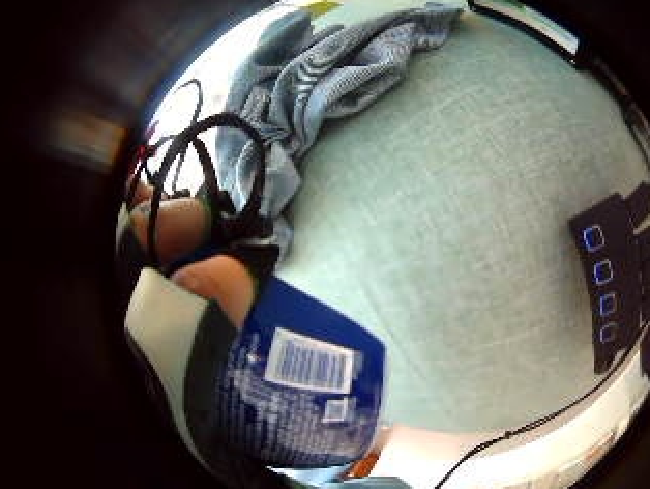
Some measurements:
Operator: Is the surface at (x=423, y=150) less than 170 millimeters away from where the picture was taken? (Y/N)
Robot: Y
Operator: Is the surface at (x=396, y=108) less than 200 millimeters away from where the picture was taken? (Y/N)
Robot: Y
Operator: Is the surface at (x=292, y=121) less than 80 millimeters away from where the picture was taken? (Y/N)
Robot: N
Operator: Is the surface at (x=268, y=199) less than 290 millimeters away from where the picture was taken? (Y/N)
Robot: Y
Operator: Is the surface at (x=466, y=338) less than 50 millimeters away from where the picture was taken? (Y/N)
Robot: N
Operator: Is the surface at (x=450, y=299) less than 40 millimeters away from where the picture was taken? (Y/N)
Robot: N
